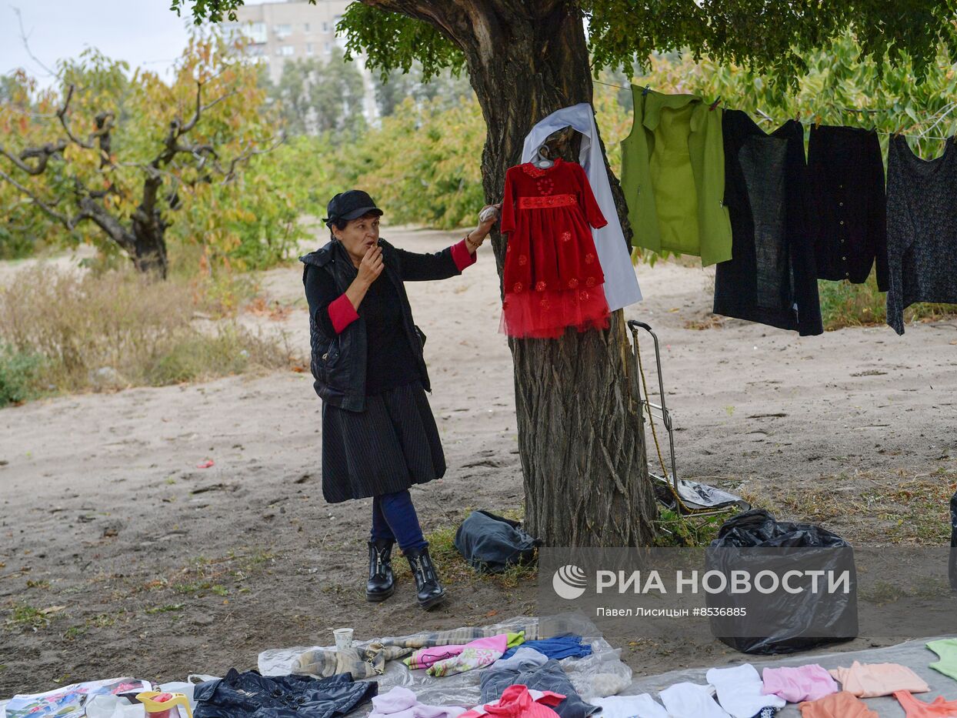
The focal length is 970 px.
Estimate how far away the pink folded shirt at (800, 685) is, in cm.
338.1
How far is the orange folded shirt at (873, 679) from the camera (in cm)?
334.6
